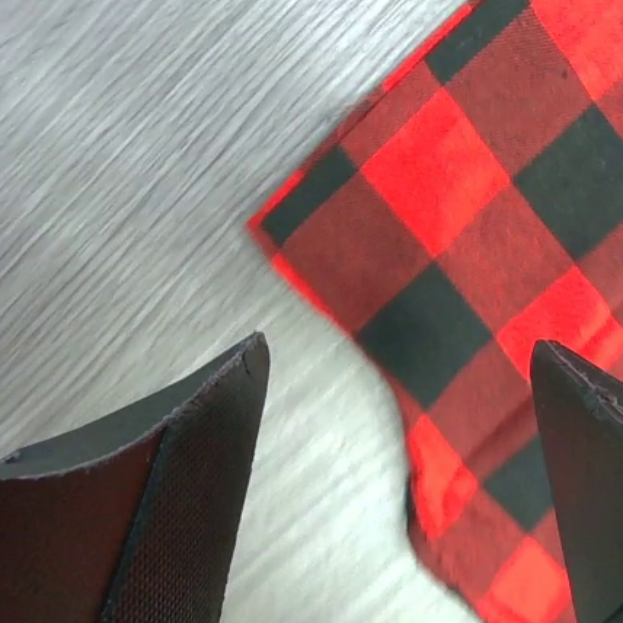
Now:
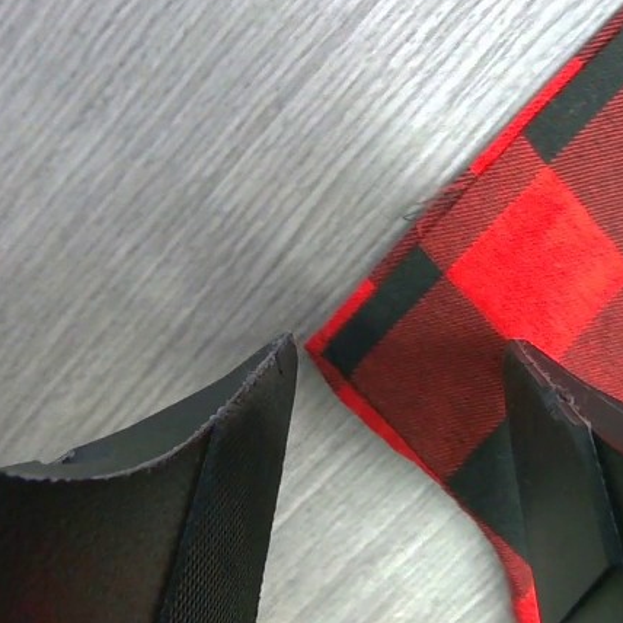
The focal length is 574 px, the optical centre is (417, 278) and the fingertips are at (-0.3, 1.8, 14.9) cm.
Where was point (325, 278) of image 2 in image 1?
[263, 165]
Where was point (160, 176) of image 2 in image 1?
[130, 72]
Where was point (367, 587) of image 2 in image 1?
[287, 426]
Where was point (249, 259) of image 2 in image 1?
[202, 146]
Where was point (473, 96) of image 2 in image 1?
[387, 27]
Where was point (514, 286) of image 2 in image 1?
[414, 183]
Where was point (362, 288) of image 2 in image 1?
[293, 177]
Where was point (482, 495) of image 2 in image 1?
[384, 350]
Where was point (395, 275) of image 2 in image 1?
[319, 168]
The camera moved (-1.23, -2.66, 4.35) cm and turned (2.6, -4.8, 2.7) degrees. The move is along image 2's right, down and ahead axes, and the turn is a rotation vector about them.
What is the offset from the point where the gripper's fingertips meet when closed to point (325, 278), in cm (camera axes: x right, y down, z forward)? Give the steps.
Same point in image 1: (263, 165)
Lens distortion: small
Without the rotation = (263, 165) rotated by (-2.6, 4.8, -2.7) degrees = (310, 200)
Parallax in y = 200 - 278 = -78 px
Pixels from centre = 200 - 278 = -78 px
Depth = (focal length * move down - pixels from centre * move ahead) / parallax = (574 * (-2.66) - (-78) * 4.35) / (-78) = (-1526.84 - (-339.3)) / (-78) = -1187.54 / (-78) = 15.2 cm
Right of the camera = (x - centre x) * depth / focal length = (325 - 417) * 15.2 / 574 = -2.4 cm
Down from the camera = (y - centre y) * depth / focal length = (278 - 278) * 15.2 / 574 = 0.0 cm
Offset = (right, down, depth) - fingertips = (-2.4, 0.0, 15.2) - (-0.3, 1.8, 14.9) = (-2.1, -1.8, 0.3) cm
If I closed now, would that point be between the fingertips? no
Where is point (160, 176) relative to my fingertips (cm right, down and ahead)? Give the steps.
Same point in image 1: (130, 72)
Lens distortion: small
Without the rotation = (130, 72) rotated by (-2.6, 4.8, -2.7) degrees = (183, 120)
Parallax in y = 120 - 176 = -56 px
Pixels from centre = 120 - 278 = -158 px
Depth = (focal length * move down - pixels from centre * move ahead) / parallax = (574 * (-2.66) - (-158) * 4.35) / (-56) = (-1526.84 - (-687.3)) / (-56) = -839.54 / (-56) = 15.0 cm
Right of the camera = (x - centre x) * depth / focal length = (160 - 417) * 15.0 / 574 = -6.7 cm
Down from the camera = (y - centre y) * depth / focal length = (176 - 278) * 15.0 / 574 = -2.7 cm
Offset = (right, down, depth) - fingertips = (-6.7, -2.7, 15.0) - (-0.3, 1.8, 14.9) = (-6.4, -4.5, 0.1) cm
If I closed now, would that point be between the fingertips? no
